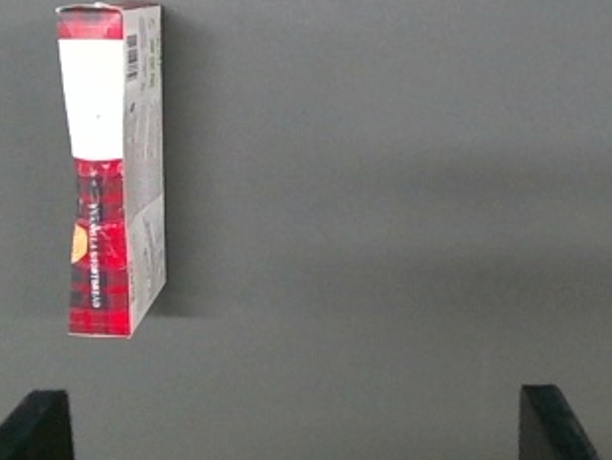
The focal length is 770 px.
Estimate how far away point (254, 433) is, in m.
0.580
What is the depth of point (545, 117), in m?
0.538
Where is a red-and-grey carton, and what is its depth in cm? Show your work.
Location: (111, 169)
Edges: (108, 4), (116, 337)
Apparent span = sqrt((116 - 108)^2 + (337 - 4)^2) = 333 px
Physical span ≈ 20.5 cm
Depth = focal length * physical span / apparent span = 770 * 20.5 / 333 = 47.4 cm
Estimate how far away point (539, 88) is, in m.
0.534
